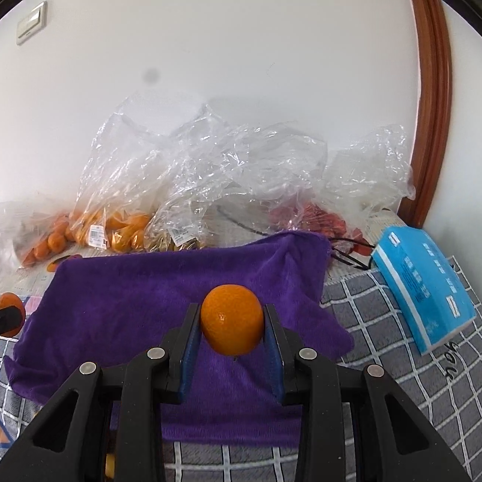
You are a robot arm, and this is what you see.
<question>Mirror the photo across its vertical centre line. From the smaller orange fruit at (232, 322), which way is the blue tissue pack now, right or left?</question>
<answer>left</answer>
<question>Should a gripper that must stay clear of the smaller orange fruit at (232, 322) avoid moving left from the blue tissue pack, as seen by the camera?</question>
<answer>yes</answer>
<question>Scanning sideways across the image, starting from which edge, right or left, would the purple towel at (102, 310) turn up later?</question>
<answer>right</answer>
